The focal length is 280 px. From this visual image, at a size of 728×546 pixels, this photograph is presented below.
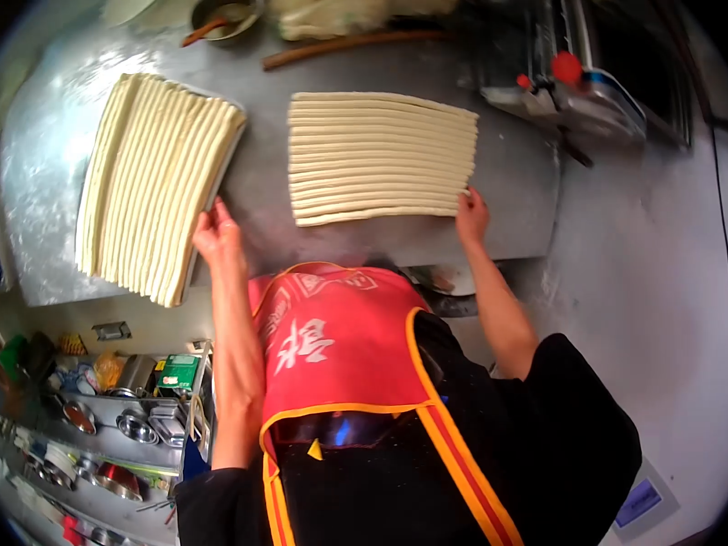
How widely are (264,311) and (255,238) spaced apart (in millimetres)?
182

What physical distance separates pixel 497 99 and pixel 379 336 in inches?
22.04

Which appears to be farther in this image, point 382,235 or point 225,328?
point 382,235

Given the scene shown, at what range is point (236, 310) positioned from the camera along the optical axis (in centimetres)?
38.5

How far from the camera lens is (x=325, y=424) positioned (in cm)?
21.7

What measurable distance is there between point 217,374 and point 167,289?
9.88 inches

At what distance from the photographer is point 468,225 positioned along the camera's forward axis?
55.8cm

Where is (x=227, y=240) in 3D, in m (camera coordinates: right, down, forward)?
(-0.220, -0.053, 0.409)

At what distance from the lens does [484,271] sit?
50.1 cm

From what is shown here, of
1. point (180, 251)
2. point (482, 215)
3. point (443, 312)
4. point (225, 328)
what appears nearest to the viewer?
point (225, 328)

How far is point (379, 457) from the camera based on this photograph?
0.173 meters

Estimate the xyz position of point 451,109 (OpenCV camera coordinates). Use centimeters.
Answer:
(19.0, -35.8, 51.3)

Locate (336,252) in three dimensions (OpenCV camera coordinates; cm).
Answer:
(-6.2, -4.5, 61.6)

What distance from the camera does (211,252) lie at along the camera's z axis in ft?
1.309

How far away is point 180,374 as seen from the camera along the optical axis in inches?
45.36

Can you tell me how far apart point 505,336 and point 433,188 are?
35.1 centimetres

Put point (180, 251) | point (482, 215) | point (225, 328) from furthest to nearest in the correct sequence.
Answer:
point (482, 215)
point (180, 251)
point (225, 328)

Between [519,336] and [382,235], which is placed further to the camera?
[382,235]

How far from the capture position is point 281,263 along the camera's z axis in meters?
0.599

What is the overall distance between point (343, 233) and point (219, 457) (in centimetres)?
48.4

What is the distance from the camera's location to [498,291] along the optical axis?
0.461 meters

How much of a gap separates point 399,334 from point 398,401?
0.102 m
